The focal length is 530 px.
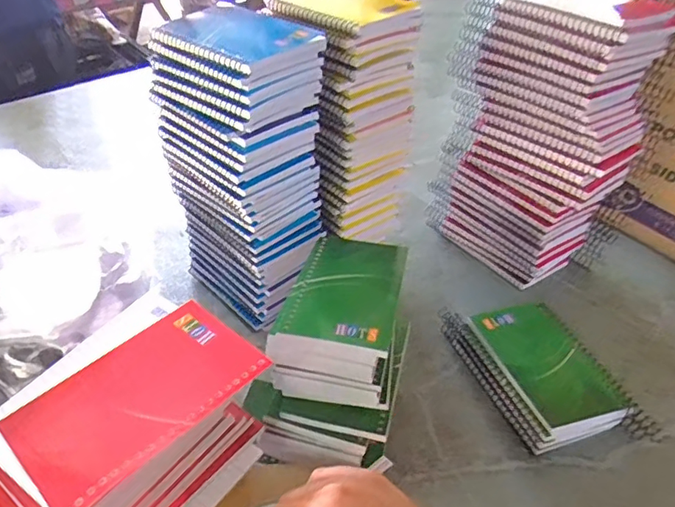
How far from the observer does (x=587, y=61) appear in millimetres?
457

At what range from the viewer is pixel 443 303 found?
0.598 metres

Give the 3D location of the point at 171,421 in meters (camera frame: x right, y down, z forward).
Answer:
(-0.087, 0.088, 0.275)

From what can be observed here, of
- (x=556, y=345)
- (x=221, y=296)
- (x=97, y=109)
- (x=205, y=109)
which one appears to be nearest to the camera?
(x=205, y=109)

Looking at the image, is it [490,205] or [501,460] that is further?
[490,205]

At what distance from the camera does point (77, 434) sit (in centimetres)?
27.3

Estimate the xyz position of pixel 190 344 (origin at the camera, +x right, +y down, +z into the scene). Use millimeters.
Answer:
(-90, 55, 321)

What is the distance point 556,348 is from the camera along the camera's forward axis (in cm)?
50.9

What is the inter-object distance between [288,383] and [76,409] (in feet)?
0.527

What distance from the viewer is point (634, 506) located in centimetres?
43.9

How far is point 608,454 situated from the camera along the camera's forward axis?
470 millimetres

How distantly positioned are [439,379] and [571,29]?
1.075 ft

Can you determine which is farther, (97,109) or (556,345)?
(97,109)

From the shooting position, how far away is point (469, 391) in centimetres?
50.8

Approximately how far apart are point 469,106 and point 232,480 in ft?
1.432

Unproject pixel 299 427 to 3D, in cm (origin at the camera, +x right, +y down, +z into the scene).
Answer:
(-2.8, 13.0, 39.9)

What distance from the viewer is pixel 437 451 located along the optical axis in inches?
18.22

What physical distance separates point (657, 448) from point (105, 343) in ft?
1.486

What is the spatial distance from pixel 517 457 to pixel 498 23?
1.308 ft

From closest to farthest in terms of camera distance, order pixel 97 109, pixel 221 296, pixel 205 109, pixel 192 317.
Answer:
pixel 192 317 < pixel 205 109 < pixel 221 296 < pixel 97 109

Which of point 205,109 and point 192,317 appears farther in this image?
point 205,109

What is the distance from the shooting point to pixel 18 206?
0.523 metres

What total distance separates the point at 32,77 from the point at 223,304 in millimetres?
1504
